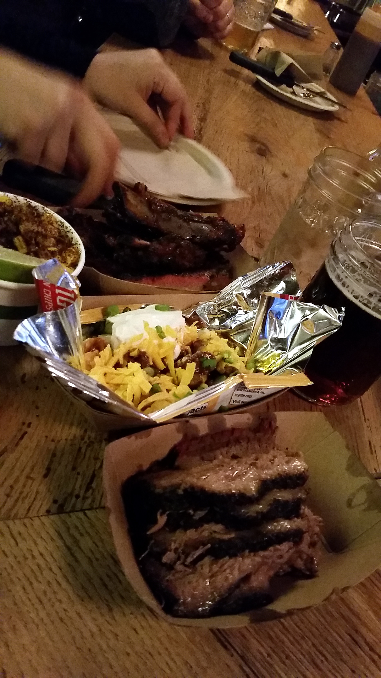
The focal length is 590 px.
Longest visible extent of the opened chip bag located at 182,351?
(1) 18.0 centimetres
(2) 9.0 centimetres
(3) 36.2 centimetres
(1)

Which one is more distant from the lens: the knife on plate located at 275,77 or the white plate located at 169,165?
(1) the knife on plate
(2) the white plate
(1)

